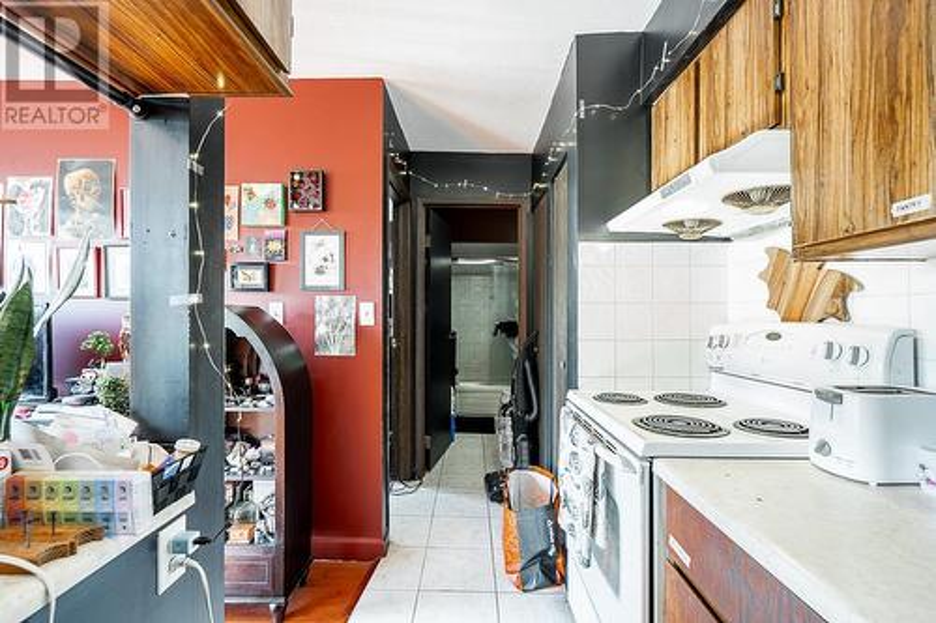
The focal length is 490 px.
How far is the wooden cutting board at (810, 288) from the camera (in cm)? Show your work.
Edge pixels: (764, 251), (862, 288)
True size ≈ 35.6 cm
Apparent size = √((862 - 764)² + (288 - 251)²) = 105 px
Depth = focal length × true size / apparent size = 490 × 35.6 / 105 = 166.1 cm
